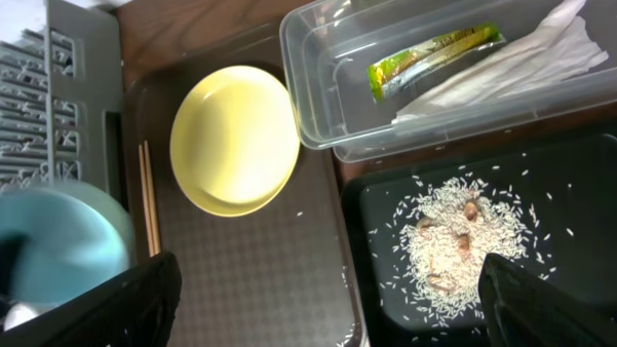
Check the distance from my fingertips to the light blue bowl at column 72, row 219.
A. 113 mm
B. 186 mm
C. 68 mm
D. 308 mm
D. 308 mm
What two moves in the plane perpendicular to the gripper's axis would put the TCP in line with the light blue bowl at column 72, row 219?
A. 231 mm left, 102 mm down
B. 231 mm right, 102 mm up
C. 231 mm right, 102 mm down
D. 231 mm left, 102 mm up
A. 231 mm left, 102 mm down
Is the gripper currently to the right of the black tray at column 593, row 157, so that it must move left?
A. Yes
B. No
B. No
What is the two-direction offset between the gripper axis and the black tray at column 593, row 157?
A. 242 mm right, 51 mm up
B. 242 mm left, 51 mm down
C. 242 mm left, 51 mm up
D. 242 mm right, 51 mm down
D. 242 mm right, 51 mm down
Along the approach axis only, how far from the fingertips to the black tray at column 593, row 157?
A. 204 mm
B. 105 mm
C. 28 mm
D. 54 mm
A. 204 mm
